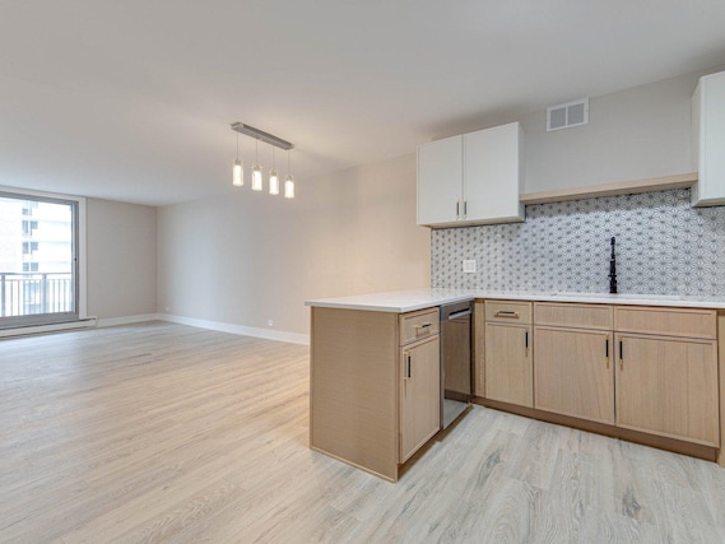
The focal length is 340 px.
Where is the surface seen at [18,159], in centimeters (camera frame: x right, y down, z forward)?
(-423, -138, 440)

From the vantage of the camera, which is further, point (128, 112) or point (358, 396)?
point (128, 112)

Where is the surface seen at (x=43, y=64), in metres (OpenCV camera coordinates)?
(-2.09, -1.37, 2.34)

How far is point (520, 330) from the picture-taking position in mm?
2480

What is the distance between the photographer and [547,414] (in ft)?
7.96

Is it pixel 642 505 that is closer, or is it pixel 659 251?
pixel 642 505

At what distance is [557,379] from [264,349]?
12.0 feet

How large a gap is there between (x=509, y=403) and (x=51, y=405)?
144 inches

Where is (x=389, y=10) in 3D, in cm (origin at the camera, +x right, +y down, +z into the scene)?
(15, -139, 182)

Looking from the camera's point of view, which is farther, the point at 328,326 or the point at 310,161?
the point at 310,161

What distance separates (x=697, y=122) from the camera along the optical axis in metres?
2.14

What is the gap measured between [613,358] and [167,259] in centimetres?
781

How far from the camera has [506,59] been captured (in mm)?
2207

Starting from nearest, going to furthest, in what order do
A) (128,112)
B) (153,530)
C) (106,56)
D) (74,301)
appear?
(153,530), (106,56), (128,112), (74,301)

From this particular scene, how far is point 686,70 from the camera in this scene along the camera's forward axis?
2281mm

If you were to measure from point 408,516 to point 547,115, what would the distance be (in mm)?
3090

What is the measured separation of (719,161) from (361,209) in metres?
3.24

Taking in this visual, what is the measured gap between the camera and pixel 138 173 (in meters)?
4.99

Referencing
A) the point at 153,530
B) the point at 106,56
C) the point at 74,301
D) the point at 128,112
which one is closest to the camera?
the point at 153,530

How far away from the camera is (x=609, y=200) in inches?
102

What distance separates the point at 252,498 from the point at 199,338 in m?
4.43

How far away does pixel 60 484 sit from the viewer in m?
1.85

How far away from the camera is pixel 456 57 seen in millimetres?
2201
